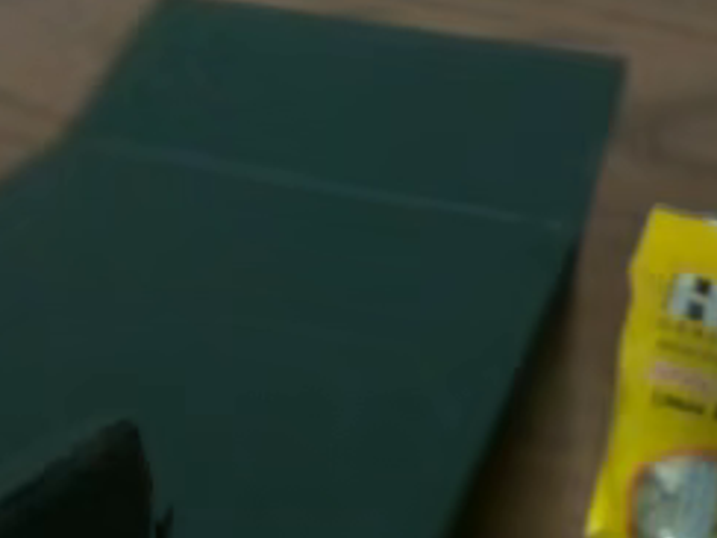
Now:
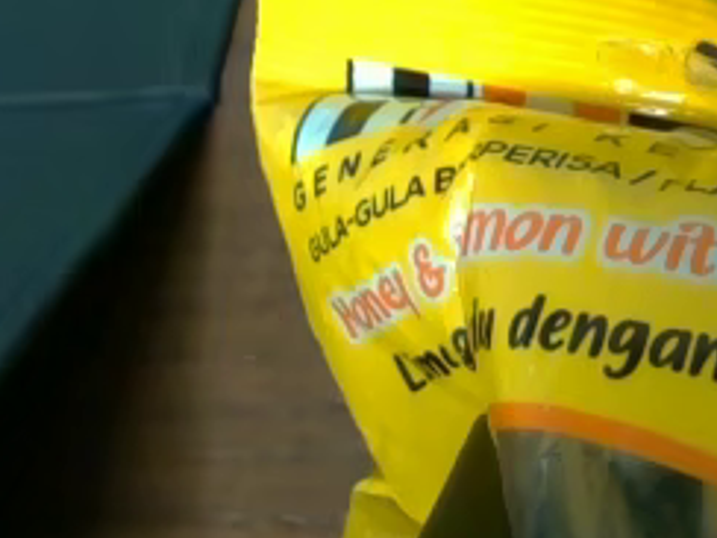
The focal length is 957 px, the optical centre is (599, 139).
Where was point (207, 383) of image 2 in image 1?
[578, 388]
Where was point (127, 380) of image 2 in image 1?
[535, 377]
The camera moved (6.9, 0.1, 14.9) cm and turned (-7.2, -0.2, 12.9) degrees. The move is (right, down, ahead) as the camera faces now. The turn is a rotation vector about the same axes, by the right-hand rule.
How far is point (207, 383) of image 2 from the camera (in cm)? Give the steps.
Match in image 1: (578, 388)
Lens distortion: small
Corrected for the turn = (578, 388) rotated by (7.2, 0.2, -12.9) degrees = (623, 262)
Shift in x = 623 - 207 = 416 px
Pixels from centre = 623 - 599 = 24 px
Depth = (focal length × move right - pixels from centre × move ahead) / shift = (957 × 6.9 - 24 × 14.9) / 416 = (6603.3 - 357.6) / 416 = 6245.7 / 416 = 15.0 cm
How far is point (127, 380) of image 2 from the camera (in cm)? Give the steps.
Match in image 1: (535, 377)
Lens distortion: small
Corrected for the turn = (535, 377) rotated by (7.2, 0.2, -12.9) degrees = (580, 261)
Shift in x = 580 - 127 = 453 px
Pixels from centre = 580 - 599 = -19 px
Depth = (focal length × move right - pixels from centre × move ahead) / shift = (957 × 6.9 - (-19) × 14.9) / 453 = (6603.3 - (-283.1)) / 453 = 6886.4 / 453 = 15.2 cm
